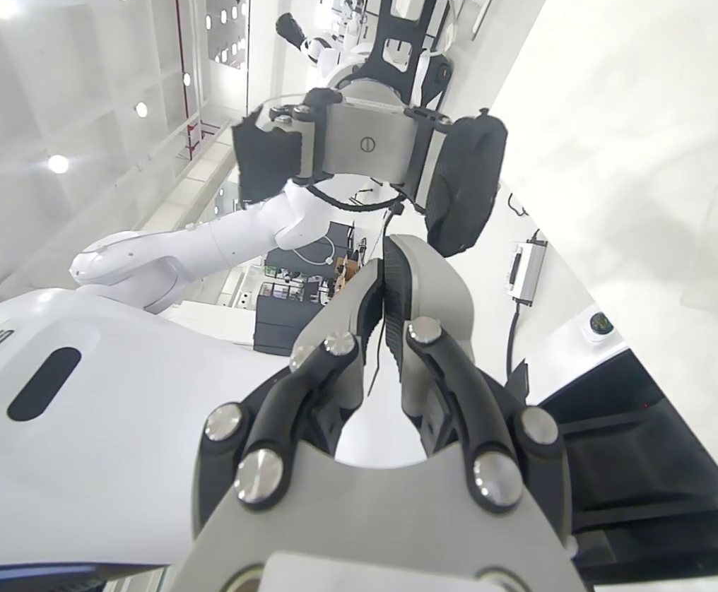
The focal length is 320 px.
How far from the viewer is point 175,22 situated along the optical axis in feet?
17.950

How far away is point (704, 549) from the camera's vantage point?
1.592 ft

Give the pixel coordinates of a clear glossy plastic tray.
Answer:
[716,244]

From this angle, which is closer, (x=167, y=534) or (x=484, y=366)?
(x=167, y=534)

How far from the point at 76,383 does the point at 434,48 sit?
3.899 meters

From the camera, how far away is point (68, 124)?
4.250m

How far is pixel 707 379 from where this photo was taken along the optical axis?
237mm

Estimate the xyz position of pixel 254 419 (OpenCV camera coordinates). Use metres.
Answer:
(-0.024, 0.027, 0.079)

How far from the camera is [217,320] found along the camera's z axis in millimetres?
5855

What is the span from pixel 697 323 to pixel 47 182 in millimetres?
6116

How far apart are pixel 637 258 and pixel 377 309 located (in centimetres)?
32.9

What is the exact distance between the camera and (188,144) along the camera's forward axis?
667.6 cm

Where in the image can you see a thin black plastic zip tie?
[378, 362]

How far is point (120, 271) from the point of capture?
490 millimetres

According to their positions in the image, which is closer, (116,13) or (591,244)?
(591,244)

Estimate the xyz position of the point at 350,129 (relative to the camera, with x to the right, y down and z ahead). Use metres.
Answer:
(-0.005, -0.093, 0.164)

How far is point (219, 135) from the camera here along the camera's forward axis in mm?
6993

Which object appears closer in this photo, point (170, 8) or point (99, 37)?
point (99, 37)

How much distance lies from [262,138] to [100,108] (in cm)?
640.2
